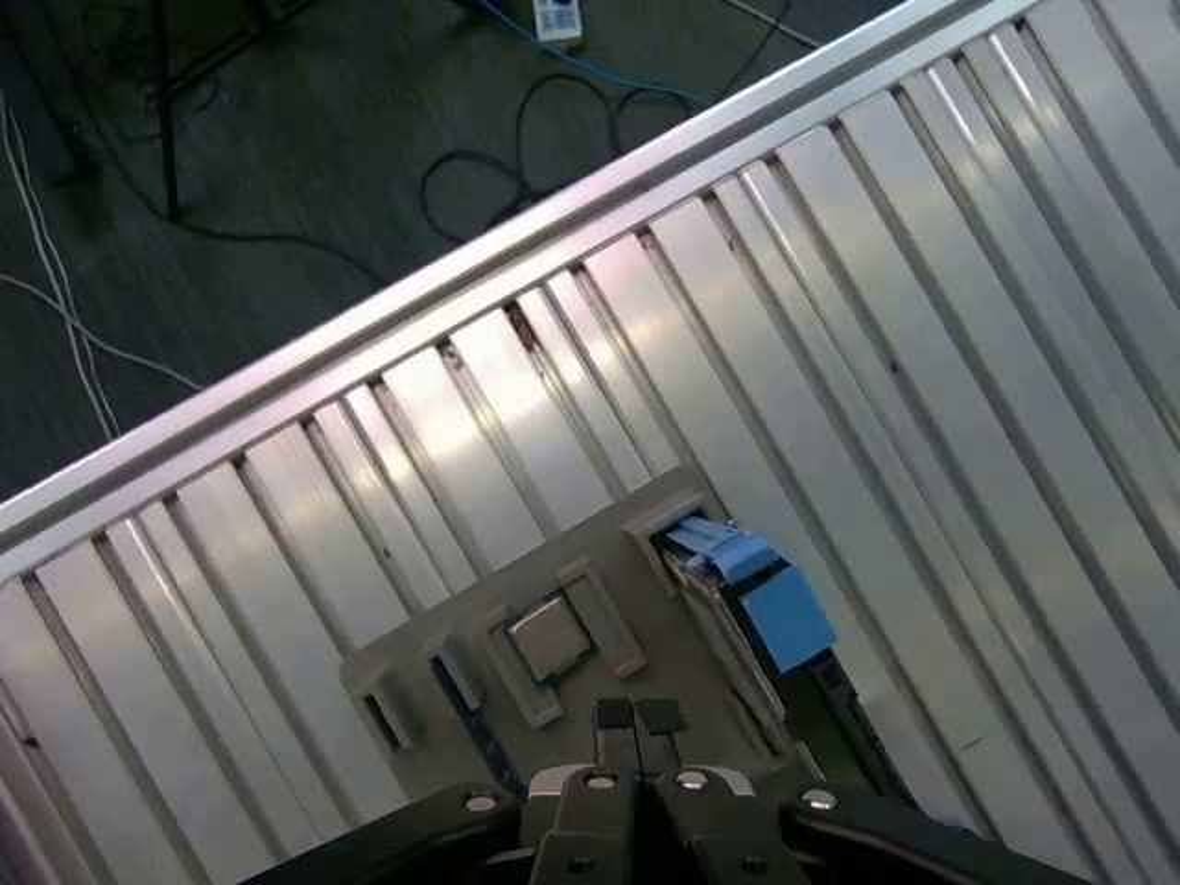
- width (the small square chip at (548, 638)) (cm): 3.1
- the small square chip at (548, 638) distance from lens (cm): 35.7
